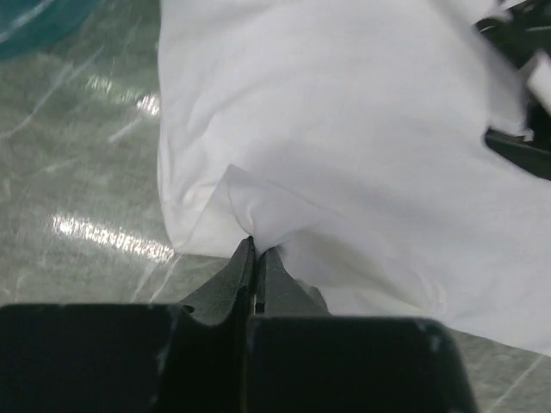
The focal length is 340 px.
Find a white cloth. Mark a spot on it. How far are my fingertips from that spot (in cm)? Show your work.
Where the fingertips would meet: at (260, 248), depth ≈ 14.9 cm
White cloth: at (324, 124), depth ≈ 22.8 cm
Ahead = object depth − fingertip depth = 22.8 − 14.9 = 7.9 cm
Right of the fingertips ≈ 4.0 cm
Down from the fingertips ≈ -7.5 cm
Total distance = √(ahead² + right² + down²) = √(7.9² + 4.0² + (-7.5)²) = 11.6 cm
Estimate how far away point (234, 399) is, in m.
0.073
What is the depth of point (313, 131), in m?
0.228
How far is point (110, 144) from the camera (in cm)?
21.4
